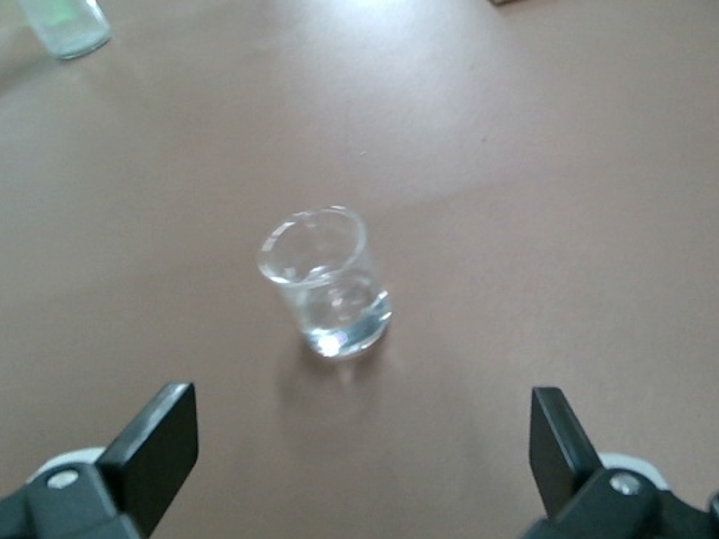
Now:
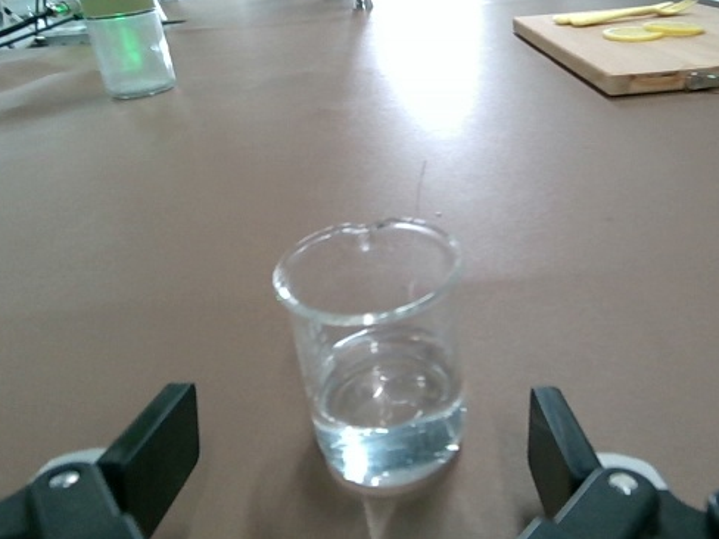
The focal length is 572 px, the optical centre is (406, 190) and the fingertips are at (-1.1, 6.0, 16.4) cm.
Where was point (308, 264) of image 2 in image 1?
[278, 241]
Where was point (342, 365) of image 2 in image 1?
[311, 294]
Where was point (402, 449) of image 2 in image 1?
[357, 330]
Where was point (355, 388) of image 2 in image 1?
[322, 305]
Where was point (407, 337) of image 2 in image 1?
[348, 270]
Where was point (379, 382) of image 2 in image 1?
[335, 296]
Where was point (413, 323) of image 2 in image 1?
[348, 269]
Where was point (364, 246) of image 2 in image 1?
[311, 223]
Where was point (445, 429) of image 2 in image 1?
[380, 310]
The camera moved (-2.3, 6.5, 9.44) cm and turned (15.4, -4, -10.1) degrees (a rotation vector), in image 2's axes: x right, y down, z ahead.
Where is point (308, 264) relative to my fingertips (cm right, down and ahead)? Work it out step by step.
Match in image 1: (278, 241)
Lens distortion: small
Without the rotation = (278, 241) rotated by (-15.4, 4, 10.1) degrees = (292, 380)
Disparity in y = 380 - 264 = 116 px
Pixels from centre = 380 - 190 = 190 px
Depth = (focal length * move down - pixels from centre * move ahead) / disparity = (572 * 6.5 - 190 * 9.44) / 116 = (3718 - 1793.6) / 116 = 1924.4 / 116 = 16.6 cm
Right of the camera = (x - centre x) * depth / focal length = (308 - 406) * 16.6 / 572 = -2.8 cm
Down from the camera = (y - centre y) * depth / focal length = (264 - 190) * 16.6 / 572 = 2.1 cm
Offset = (right, down, depth) - fingertips = (-2.8, 2.1, 16.6) - (-1.1, 6.0, 16.4) = (-1.7, -3.9, 0.2) cm
Between the fingers? no
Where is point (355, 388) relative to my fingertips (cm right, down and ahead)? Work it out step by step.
Match in image 1: (322, 305)
Lens distortion: small
Without the rotation = (322, 305) rotated by (-15.4, 4, 10.1) degrees = (322, 461)
Disparity in y = 461 - 388 = 73 px
Pixels from centre = 461 - 190 = 271 px
Depth = (focal length * move down - pixels from centre * move ahead) / disparity = (572 * 6.5 - 271 * 9.44) / 73 = (3718 - 2558.24) / 73 = 1159.76 / 73 = 15.9 cm
Right of the camera = (x - centre x) * depth / focal length = (355 - 406) * 15.9 / 572 = -1.4 cm
Down from the camera = (y - centre y) * depth / focal length = (388 - 190) * 15.9 / 572 = 5.5 cm
Offset = (right, down, depth) - fingertips = (-1.4, 5.5, 15.9) - (-1.1, 6.0, 16.4) = (-0.3, -0.5, -0.5) cm
Between the fingers? yes
